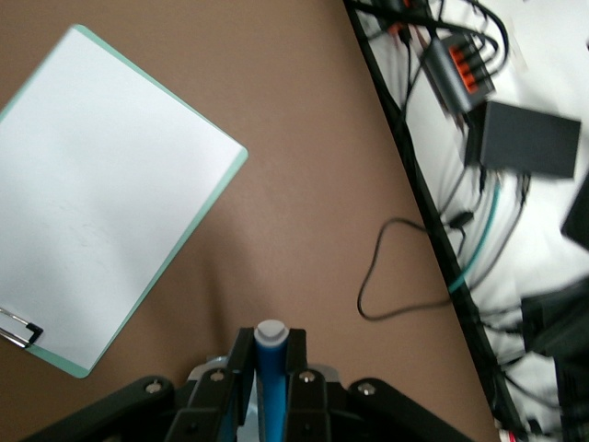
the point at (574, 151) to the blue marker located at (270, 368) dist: 534 millimeters
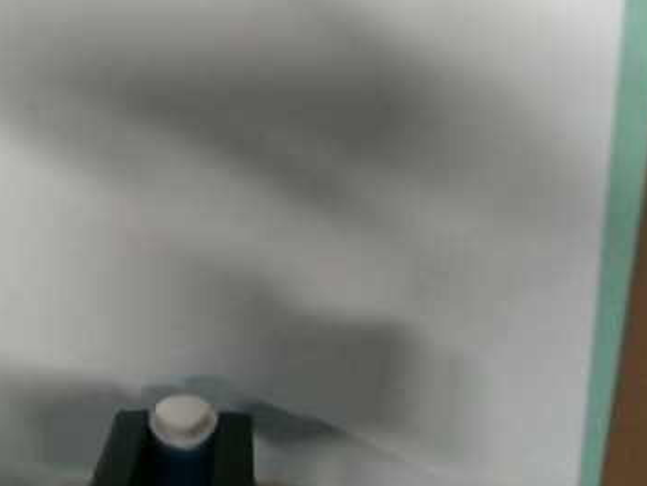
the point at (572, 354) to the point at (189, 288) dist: 91 millimeters
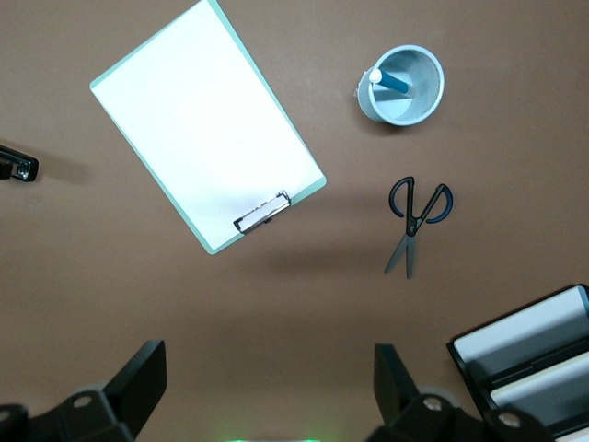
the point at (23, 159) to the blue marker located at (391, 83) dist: 543 millimeters
